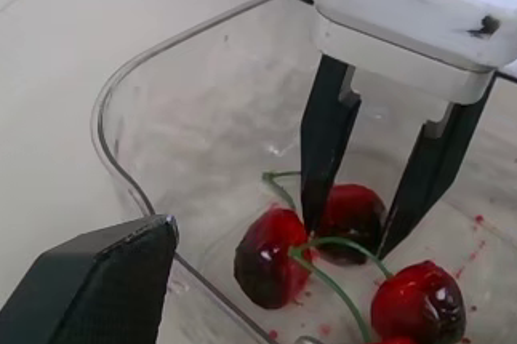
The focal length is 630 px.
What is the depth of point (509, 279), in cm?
23.8
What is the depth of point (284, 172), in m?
0.26
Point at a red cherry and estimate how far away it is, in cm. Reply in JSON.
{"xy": [420, 304], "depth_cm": 19.7}
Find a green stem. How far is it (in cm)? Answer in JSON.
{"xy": [295, 252], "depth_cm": 20.7}
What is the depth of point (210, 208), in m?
0.24
